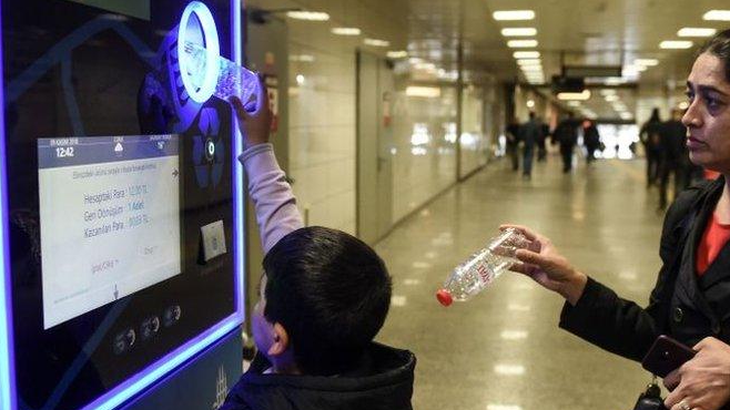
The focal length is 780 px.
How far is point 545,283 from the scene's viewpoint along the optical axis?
5.70ft

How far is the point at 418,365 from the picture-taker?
4.65 meters

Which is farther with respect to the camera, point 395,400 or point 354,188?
point 354,188

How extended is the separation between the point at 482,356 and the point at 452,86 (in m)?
13.1

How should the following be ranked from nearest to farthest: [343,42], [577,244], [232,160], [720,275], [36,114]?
[36,114]
[720,275]
[232,160]
[343,42]
[577,244]

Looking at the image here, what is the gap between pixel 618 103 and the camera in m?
49.4

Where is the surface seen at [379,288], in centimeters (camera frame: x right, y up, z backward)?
(3, -14, -130)

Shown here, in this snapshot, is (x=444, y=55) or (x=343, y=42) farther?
(x=444, y=55)

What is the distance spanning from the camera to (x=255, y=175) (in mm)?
1745

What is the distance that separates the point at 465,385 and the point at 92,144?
344cm

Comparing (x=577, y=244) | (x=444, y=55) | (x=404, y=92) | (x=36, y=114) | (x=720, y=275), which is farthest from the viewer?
(x=444, y=55)

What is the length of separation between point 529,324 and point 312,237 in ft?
15.1

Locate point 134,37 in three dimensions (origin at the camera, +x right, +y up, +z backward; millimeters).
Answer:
(-394, 288, -1376)

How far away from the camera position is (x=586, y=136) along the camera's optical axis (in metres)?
24.6

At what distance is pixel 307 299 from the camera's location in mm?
1238

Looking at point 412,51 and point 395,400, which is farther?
point 412,51

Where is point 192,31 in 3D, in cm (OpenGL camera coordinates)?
(-34, 35, -159)

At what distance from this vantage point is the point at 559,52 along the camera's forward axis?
656 inches

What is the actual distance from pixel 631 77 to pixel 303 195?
19.3m

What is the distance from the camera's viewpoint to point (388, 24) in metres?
9.79

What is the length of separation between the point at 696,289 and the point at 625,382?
3153 mm

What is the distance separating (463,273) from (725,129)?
696 millimetres

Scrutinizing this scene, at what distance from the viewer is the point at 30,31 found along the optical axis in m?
1.10
